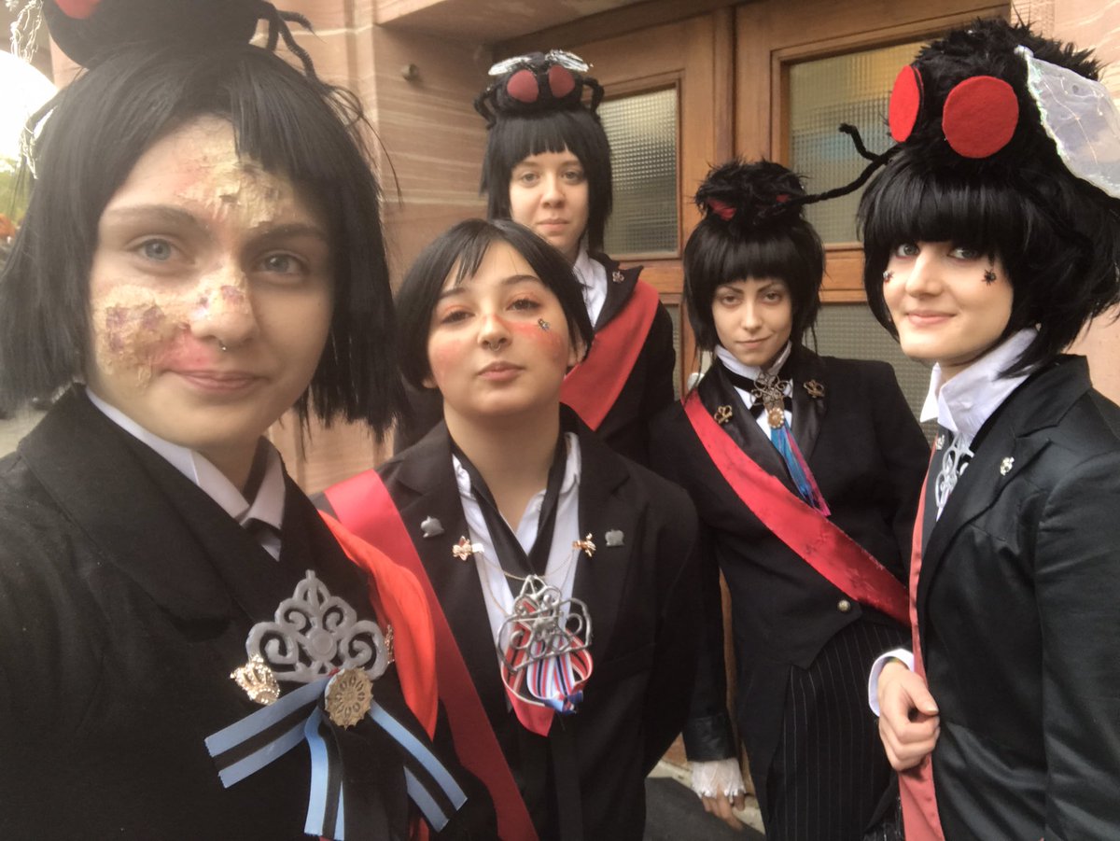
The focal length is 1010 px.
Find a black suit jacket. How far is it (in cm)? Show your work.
Pixel: (761, 564)
Edge pixels: (717, 758), (847, 362)
Apparent size = √((847 − 717)² + (758 − 362)²) = 417 px
Real size ≈ 58.9 cm
Depth = focal length × real size / apparent size = 1010 × 58.9 / 417 = 142.7 cm
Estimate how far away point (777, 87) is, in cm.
180.1
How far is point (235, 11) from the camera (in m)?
0.820
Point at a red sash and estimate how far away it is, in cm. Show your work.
Pixel: (799, 522)
Edge pixels: (684, 413), (906, 621)
Apparent size = √((906 − 684)² + (621 − 413)²) = 304 px
Real size ≈ 41.4 cm
Depth = focal length × real size / apparent size = 1010 × 41.4 / 304 = 137.5 cm
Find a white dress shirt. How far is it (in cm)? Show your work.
Pixel: (964, 425)
Edge pixels: (867, 700), (1021, 330)
Apparent size = √((1021 − 867)² + (700 − 330)²) = 401 px
Real size ≈ 41.7 cm
Depth = focal length × real size / apparent size = 1010 × 41.7 / 401 = 105.0 cm
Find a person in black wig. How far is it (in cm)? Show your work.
Pixel: (572, 218)
Edge pixels: (525, 57), (629, 457)
Apparent size = √((629 − 525)² + (457 − 57)²) = 413 px
Real size ≈ 65.9 cm
Depth = focal length × real size / apparent size = 1010 × 65.9 / 413 = 161.2 cm
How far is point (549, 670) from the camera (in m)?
1.117
